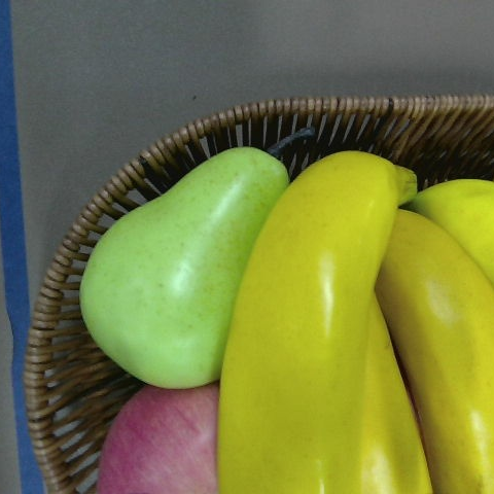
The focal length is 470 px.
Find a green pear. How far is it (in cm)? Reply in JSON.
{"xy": [165, 270], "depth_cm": 15.0}
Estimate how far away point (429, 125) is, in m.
0.208
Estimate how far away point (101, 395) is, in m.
0.208
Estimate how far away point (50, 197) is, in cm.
21.2
